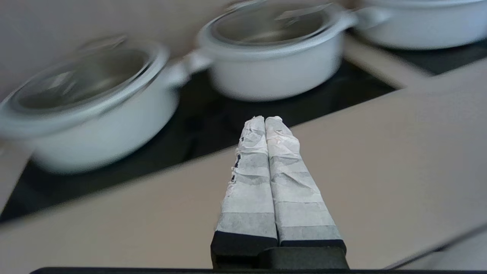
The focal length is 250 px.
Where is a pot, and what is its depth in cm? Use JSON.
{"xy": [95, 105], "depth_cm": 41.4}
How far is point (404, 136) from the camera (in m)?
0.43
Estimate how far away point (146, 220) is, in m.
0.37
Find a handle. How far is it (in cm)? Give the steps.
Location: (373, 15)
Opposite edges: (358, 20), (389, 12)
Size in pixels = √((389 − 358)² + (20 − 12)²) = 32 px
True size ≈ 8.0 cm
Distance = focal length × true size ÷ size in pixels = 250 × 8.0 ÷ 32 = 62.5 cm
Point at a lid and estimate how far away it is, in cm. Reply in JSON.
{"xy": [80, 88], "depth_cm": 57.2}
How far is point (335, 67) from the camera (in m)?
0.58
